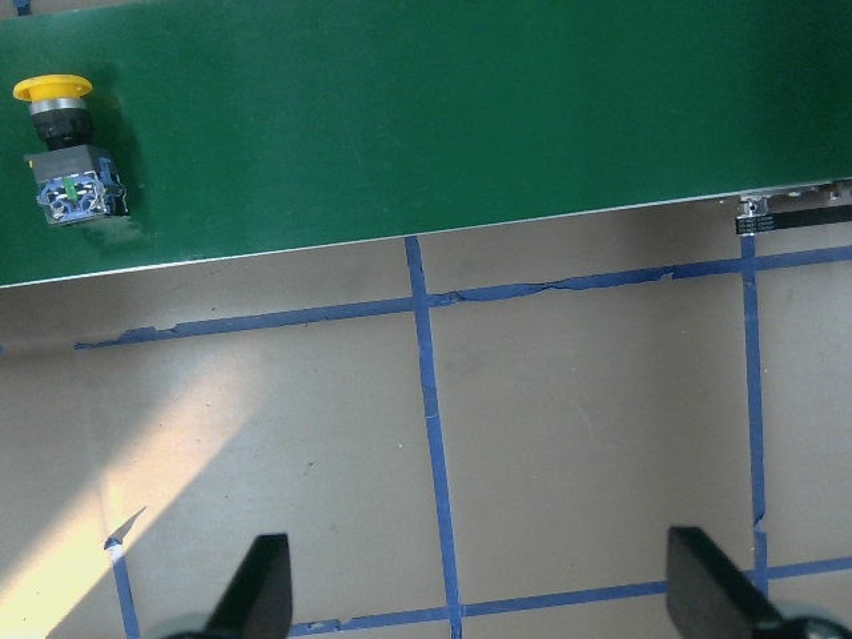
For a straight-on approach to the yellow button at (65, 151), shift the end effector 8.3 inches left and 5.1 inches up.
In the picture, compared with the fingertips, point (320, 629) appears lower.
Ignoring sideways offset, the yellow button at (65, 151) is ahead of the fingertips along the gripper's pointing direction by 7.6 inches.
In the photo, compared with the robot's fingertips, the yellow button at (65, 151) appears higher.
